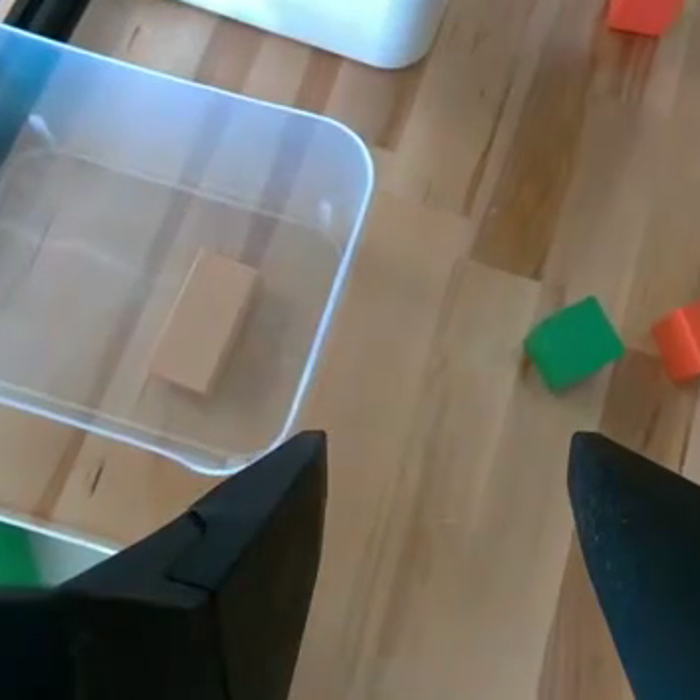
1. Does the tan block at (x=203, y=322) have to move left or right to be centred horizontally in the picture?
Right
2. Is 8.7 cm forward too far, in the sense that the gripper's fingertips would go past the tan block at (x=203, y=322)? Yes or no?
No
